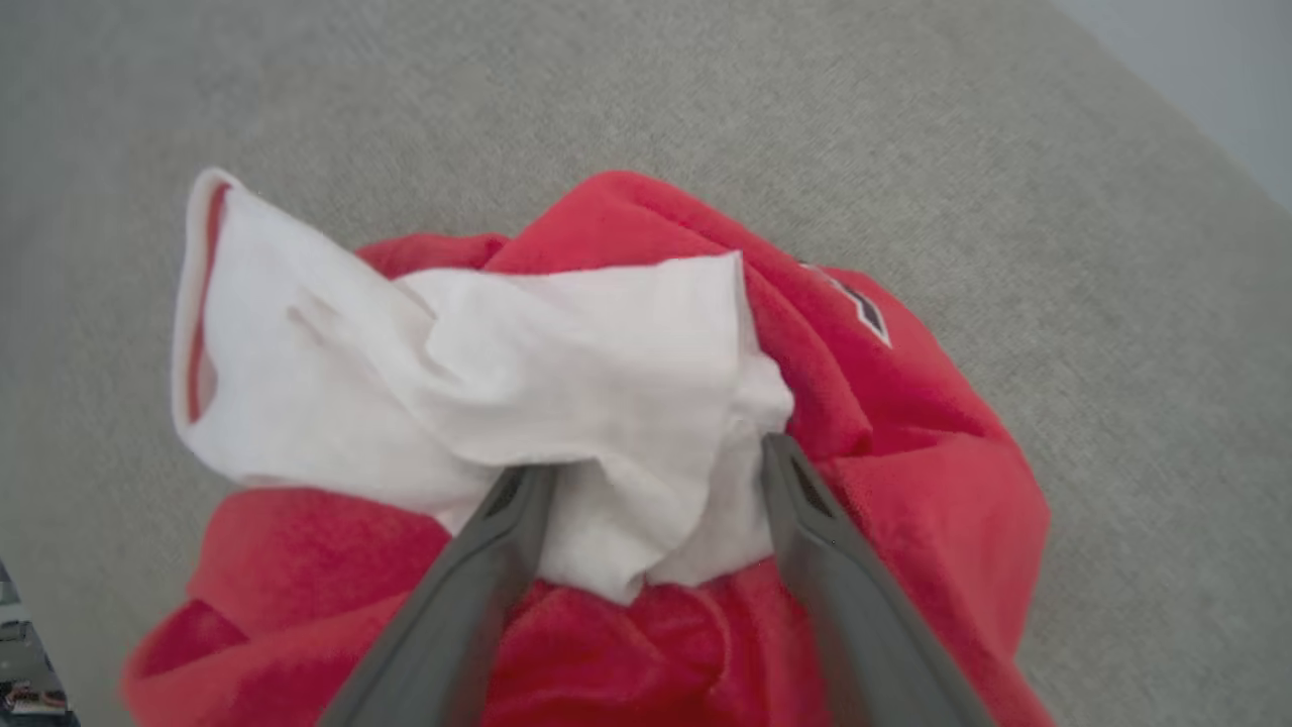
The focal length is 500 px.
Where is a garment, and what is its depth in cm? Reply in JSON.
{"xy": [374, 387], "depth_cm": 9.2}
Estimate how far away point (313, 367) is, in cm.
9.1
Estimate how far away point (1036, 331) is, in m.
0.156
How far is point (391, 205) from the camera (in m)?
0.170
